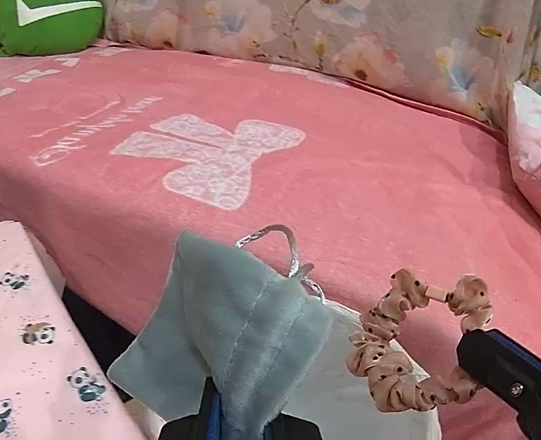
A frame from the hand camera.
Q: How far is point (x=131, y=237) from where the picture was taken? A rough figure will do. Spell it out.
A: Forty-five centimetres.
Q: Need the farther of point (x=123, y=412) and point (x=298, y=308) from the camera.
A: Point (x=123, y=412).
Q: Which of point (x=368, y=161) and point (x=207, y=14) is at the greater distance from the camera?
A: Point (x=207, y=14).
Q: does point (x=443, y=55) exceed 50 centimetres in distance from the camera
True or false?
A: True.
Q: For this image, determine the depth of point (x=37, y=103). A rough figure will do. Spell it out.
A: Sixty-four centimetres.
